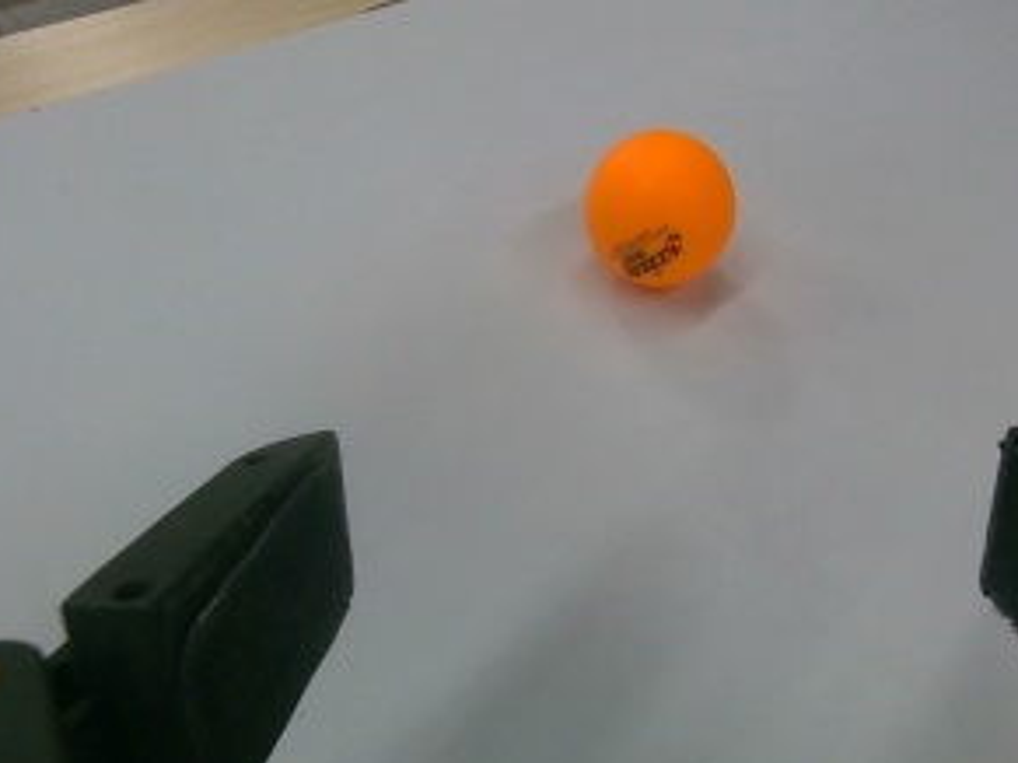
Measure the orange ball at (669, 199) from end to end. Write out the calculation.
Real size ~ 3.8 cm
Opposite edges: (606, 263), (714, 154)
Size in the image = sqrt((714 - 606)**2 + (263 - 154)**2) = 153 px
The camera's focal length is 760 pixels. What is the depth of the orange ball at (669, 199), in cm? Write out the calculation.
Depth = focal length * real size / size in the image = 760 * 3.8 / 153 = 18.9 cm
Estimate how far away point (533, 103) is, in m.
0.26
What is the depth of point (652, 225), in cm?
18.5
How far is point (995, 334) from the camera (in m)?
0.21
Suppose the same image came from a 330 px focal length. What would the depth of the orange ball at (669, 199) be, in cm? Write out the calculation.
Depth = focal length * real size / size in the image = 330 * 3.8 / 153 = 8.2 cm
